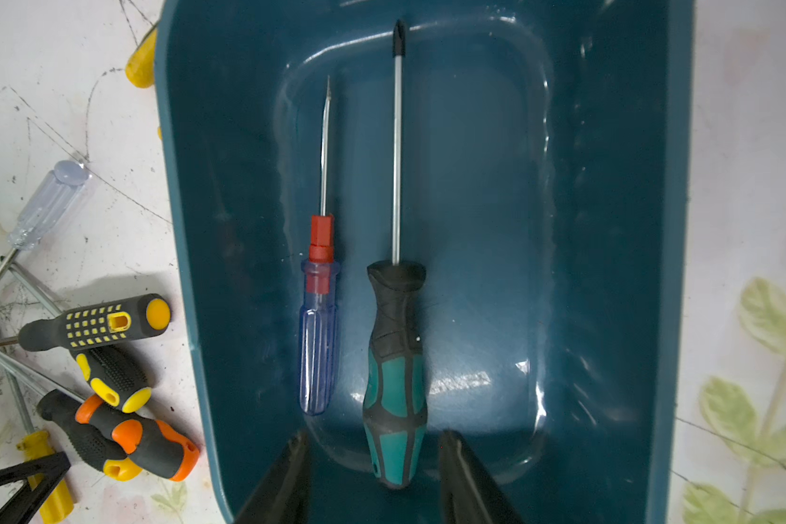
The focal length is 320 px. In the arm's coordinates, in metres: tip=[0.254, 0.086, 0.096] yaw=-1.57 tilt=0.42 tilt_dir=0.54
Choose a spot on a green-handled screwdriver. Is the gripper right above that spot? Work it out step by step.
Green-handled screwdriver: pixel (396, 366)
Going straight down, the gripper lands at: (400, 373)
Gap right in the image ≈ -0.002 m
Gap up in the image ≈ 0.003 m
Image right, in the arm's axes = (cos(yaw), sin(yaw)) = (cos(-1.57), sin(-1.57)) = (0.001, -1.000)
Image up, in the arm's axes = (-sin(yaw), cos(yaw)) = (1.000, 0.001)
Move = gap right × image right + gap up × image up = -0.002 × (0.001, -1.000) + 0.003 × (1.000, 0.001) = (0.003, 0.002) m
Goal = tip + move = (0.254, 0.086) + (0.003, 0.002) = (0.257, 0.088) m
Length of the move = √(0.003² + 0.002²) = 0.004 m
Lined up (within 0.02 m)? 0.004 < 0.02, so yes
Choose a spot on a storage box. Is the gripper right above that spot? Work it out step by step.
Storage box: pixel (226, 238)
Going straight down, the gripper lands at: (400, 373)
Gap right in the image ≈ -0.078 m
Gap up in the image ≈ 0.059 m
Image right, in the arm's axes = (cos(yaw), sin(yaw)) = (cos(-1.57), sin(-1.57)) = (0.001, -1.000)
Image up, in the arm's axes = (-sin(yaw), cos(yaw)) = (1.000, 0.001)
Move = gap right × image right + gap up × image up = -0.078 × (0.001, -1.000) + 0.059 × (1.000, 0.001) = (0.059, 0.078) m
Goal = tip + move = (0.254, 0.086) + (0.059, 0.078) = (0.313, 0.164) m
Length of the move = √(0.059² + 0.078²) = 0.098 m
Lined up (within 0.02 m)? 0.098 ≥ 0.02, so no
